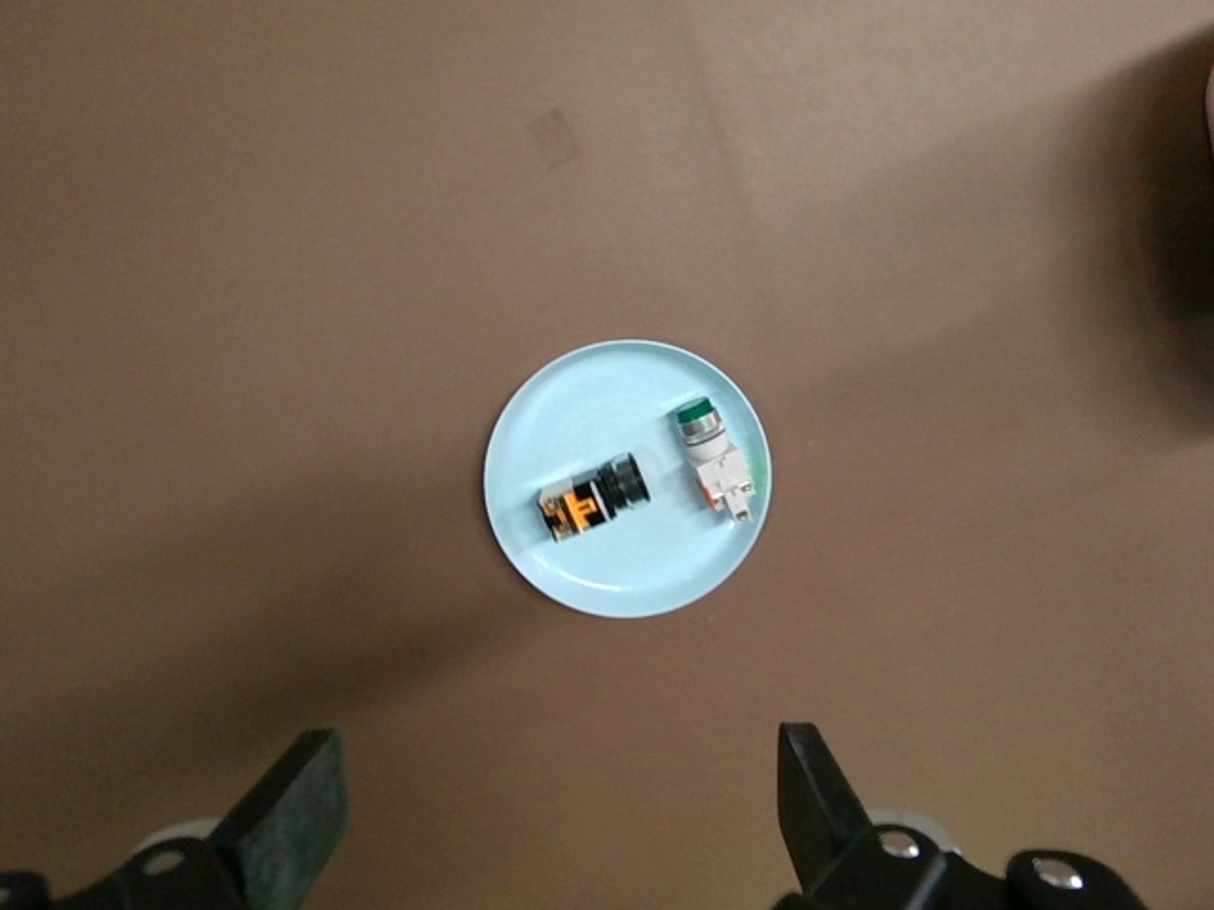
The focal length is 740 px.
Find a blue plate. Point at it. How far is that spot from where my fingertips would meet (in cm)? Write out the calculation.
Where the fingertips would meet: at (567, 740), depth ≈ 16.4 cm
Blue plate: at (600, 402), depth ≈ 47.4 cm
Forward = object depth - fingertip depth = 47.4 - 16.4 = 31.0 cm
Right of the fingertips ≈ 0.2 cm
Down from the fingertips ≈ -10.1 cm
Distance = √(forward² + right² + down²) = √(31.0² + 0.2² + (-10.1)²) = 32.6 cm
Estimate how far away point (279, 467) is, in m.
0.473
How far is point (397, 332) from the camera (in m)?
0.459
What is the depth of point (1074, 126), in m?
0.454
